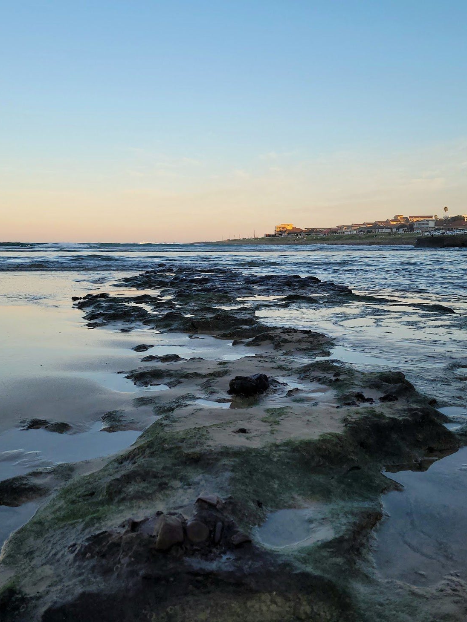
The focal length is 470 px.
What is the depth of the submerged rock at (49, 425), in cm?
303.3
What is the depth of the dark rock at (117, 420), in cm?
310.0
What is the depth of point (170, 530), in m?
1.521
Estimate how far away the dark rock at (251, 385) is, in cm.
352.0
